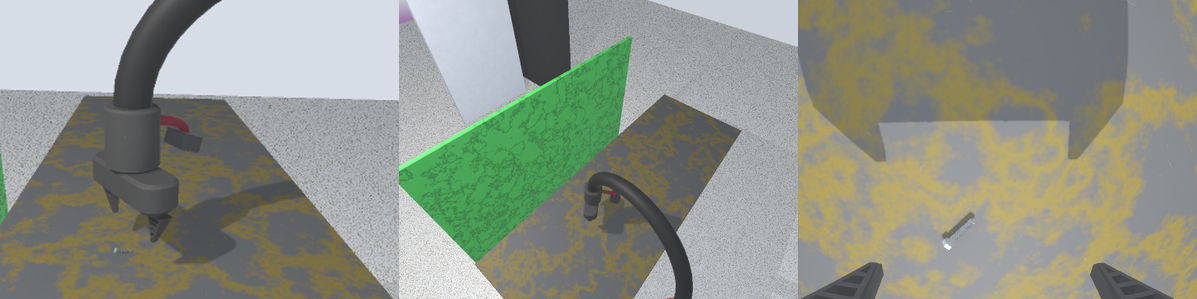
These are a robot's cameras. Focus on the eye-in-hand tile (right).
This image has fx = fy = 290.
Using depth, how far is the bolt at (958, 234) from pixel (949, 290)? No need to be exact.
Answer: 0.05 m.
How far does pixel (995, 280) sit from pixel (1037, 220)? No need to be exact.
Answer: 0.05 m.
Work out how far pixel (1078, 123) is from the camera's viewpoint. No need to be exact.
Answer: 0.15 m.
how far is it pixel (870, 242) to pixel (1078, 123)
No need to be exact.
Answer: 0.14 m.
